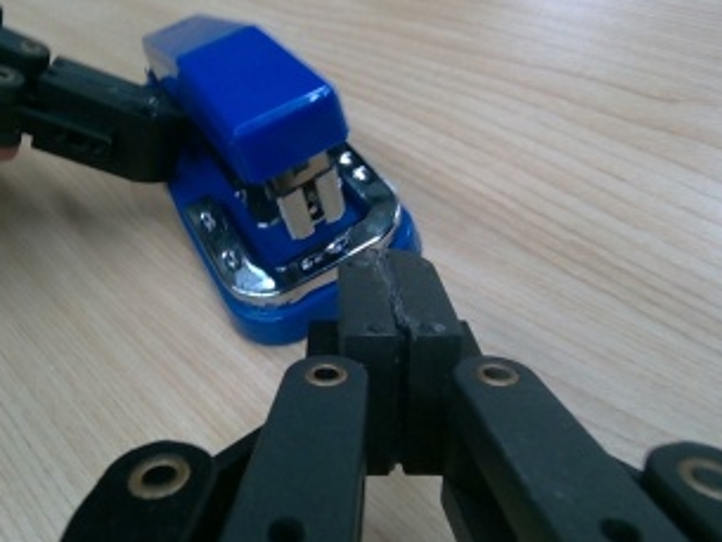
What's the as-the-crow-flies distance from point (711, 294) to point (39, 275)? Answer in m. Round it. Tell me briefly. -> Roughly 0.20 m.
For point (711, 294) and point (39, 275), whose distance to the camera is larger? Tell me briefly. -> Point (39, 275) is more distant.
Estimate depth: point (129, 263). Answer in m. Round it. Tell me briefly. -> The camera is 0.16 m from point (129, 263).
depth of point (531, 514)
Answer in m. Round it. Tell me briefly. -> Somewhere near 0.05 m.
How much distance separates the camera from point (263, 401)? Answer in m. Round it. Tell me briefly. -> 0.13 m.
Quick one: depth of point (403, 178)? Answer in m. Round it. Tell me briefly. -> Roughly 0.17 m from the viewpoint.
Estimate the real-world distance between point (531, 514) and point (263, 401). Answer in m. Round it. Tell me briefly. -> About 0.09 m apart.
Estimate the camera's range to point (20, 204). Answer in m. Round it. Tell me briefly. -> 0.18 m, roughly.
